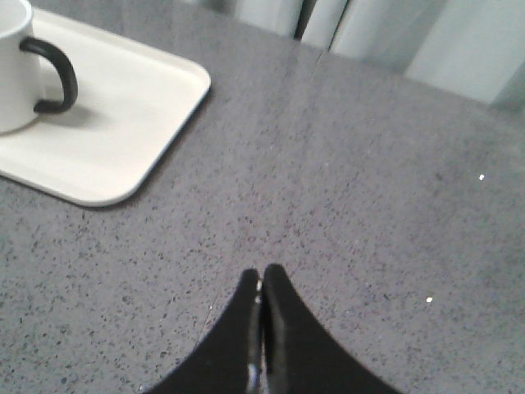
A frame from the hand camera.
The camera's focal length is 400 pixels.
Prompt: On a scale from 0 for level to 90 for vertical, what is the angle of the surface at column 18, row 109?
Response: Roughly 85°

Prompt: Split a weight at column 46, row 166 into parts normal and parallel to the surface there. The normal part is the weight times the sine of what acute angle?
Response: Roughly 89°

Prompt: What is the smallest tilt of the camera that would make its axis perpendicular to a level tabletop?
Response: Roughly 43°

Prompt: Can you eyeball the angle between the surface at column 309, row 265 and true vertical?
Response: Roughly 90°

